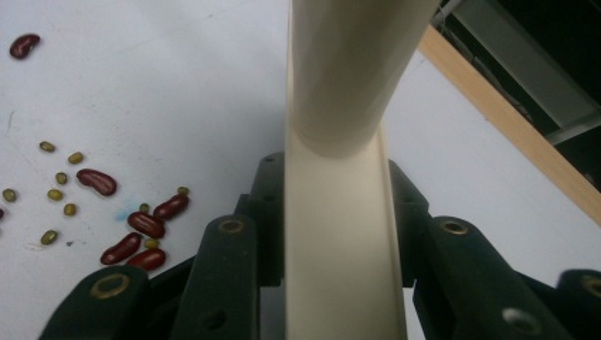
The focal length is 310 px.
(1) Compared with the spot at pixel x=224, y=57, is the spot at pixel x=455, y=237 farther from the camera? Return JSON.
Solution: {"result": false}
(2) Give an estimate of the distance between the brush @ x=340, y=213 and the spot at pixel x=566, y=116. Answer in mm. Return JSON.
Solution: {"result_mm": 1724}
(3) From the camera, how far is the brush @ x=340, y=213 in mm? Return JSON.
Solution: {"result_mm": 79}
